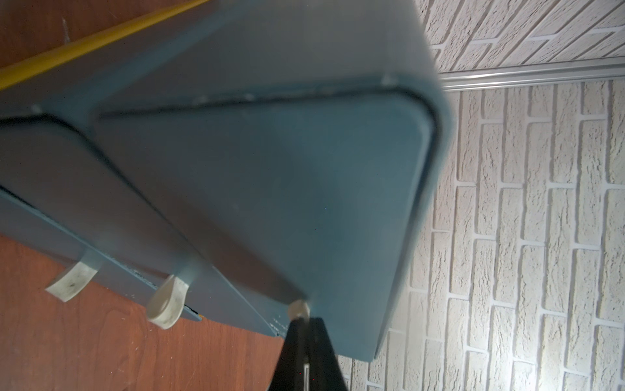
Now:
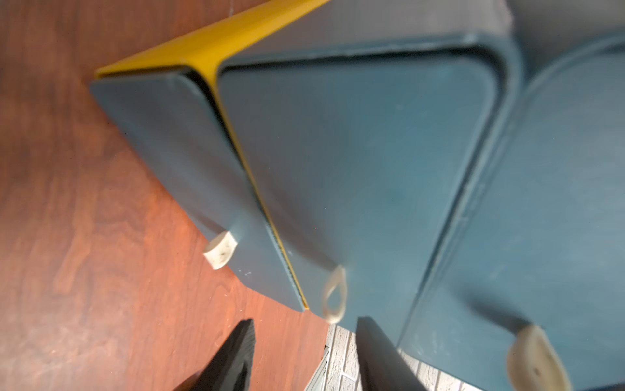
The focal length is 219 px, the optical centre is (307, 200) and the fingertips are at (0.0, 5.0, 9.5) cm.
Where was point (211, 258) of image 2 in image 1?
[55, 291]
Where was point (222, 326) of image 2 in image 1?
[126, 350]
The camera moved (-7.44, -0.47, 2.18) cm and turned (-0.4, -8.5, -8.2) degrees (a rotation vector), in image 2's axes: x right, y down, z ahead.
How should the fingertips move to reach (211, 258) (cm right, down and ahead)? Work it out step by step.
In image 1: (55, 291)
Lens distortion: small
Corrected for the turn = (55, 291) rotated by (0.4, 8.5, 8.2) degrees = (112, 247)
Disparity in x = 112 − 211 = -99 px
Pixels from centre = 112 − 307 = -195 px
Depth = (focal length × move right − pixels from centre × move ahead) / disparity = (219 × (-7.44) − (-195) × 2.18) / (-99) = (-1629.36 − (-425.1)) / (-99) = -1204.26 / (-99) = 12.2 cm
Right of the camera ≈ -5.3 cm
Down from the camera ≈ 3.0 cm
From the fingertips = (right, down, depth) − fingertips = (-5.3, 3.0, 12.2) − (0.0, 5.0, 9.5) = (-5.3, -2.0, 2.7) cm
Between the fingers? no
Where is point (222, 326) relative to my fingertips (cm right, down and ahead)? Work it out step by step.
In image 1: (126, 350)
Lens distortion: small
Corrected for the turn = (126, 350) rotated by (0.4, 8.5, 8.2) degrees = (159, 310)
Disparity in x = 159 − 222 = -63 px
Pixels from centre = 159 − 307 = -148 px
Depth = (focal length × move right − pixels from centre × move ahead) / disparity = (219 × (-7.44) − (-148) × 2.18) / (-63) = (-1629.36 − (-322.64)) / (-63) = -1306.72 / (-63) = 20.7 cm
Right of the camera ≈ -8.1 cm
Down from the camera ≈ 11.1 cm
From the fingertips = (right, down, depth) − fingertips = (-8.1, 11.1, 20.7) − (0.0, 5.0, 9.5) = (-8.1, 6.1, 11.2) cm
Between the fingers? no
